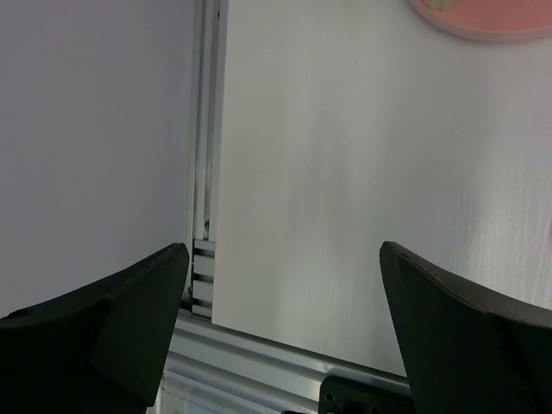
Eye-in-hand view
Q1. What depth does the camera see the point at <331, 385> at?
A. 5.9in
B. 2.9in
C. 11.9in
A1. C. 11.9in

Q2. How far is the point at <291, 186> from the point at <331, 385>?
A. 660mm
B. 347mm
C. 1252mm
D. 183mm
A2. D. 183mm

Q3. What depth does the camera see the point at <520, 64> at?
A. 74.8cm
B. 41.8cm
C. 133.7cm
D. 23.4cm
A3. D. 23.4cm

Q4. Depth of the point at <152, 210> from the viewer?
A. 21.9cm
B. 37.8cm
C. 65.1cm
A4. B. 37.8cm

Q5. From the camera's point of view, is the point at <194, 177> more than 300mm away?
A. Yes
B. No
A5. A. Yes

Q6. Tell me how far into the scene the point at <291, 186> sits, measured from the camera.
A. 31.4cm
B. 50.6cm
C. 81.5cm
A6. A. 31.4cm

